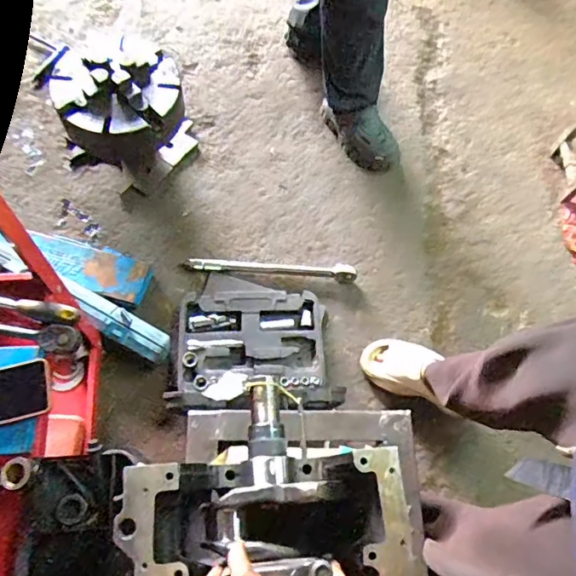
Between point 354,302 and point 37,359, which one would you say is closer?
point 37,359

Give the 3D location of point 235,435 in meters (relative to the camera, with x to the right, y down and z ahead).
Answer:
(-0.086, 0.244, 0.854)

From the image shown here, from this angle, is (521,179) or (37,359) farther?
(521,179)

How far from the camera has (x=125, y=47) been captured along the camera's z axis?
4.169ft

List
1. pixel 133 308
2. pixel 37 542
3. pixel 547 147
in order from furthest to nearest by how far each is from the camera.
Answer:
pixel 547 147 → pixel 133 308 → pixel 37 542

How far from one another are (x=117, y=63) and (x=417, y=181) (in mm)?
848

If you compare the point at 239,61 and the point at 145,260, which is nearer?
the point at 145,260

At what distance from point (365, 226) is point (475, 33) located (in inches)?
34.69

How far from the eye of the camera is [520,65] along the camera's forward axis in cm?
172.6

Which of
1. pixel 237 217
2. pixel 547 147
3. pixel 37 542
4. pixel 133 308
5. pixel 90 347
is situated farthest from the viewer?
pixel 547 147

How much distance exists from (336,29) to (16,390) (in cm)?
111.3

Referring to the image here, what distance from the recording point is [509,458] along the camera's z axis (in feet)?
3.98

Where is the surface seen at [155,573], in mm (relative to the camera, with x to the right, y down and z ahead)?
(-127, 272, 495)

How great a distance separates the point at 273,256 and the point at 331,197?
256 mm

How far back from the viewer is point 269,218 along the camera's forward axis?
4.605ft

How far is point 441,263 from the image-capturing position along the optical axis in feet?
4.55

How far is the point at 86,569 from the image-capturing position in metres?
0.73

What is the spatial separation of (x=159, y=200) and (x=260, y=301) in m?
0.40

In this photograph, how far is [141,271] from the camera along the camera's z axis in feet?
4.13

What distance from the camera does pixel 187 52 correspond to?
62.52 inches

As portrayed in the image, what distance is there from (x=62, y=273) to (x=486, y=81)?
140.8 centimetres

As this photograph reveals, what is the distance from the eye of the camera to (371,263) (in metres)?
1.36

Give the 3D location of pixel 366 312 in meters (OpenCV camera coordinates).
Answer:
(0.200, 0.062, 1.315)
